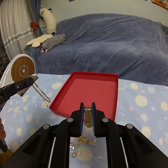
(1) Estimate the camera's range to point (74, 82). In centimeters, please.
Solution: The distance between the lens and point (74, 82) is 44 cm.
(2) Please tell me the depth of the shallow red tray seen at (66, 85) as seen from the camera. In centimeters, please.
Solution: Seen from the camera, the shallow red tray seen at (66, 85) lies at a depth of 39 cm.
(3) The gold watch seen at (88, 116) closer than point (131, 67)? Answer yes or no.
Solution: yes
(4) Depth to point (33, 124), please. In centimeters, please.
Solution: Relative to the camera, point (33, 124) sits at a depth of 27 cm.
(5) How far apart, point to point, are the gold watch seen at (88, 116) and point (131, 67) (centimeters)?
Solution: As the crow flies, the gold watch seen at (88, 116) to point (131, 67) is 76 cm.
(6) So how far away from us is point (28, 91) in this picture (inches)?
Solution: From the viewpoint of this photo, point (28, 91) is 18 in away.
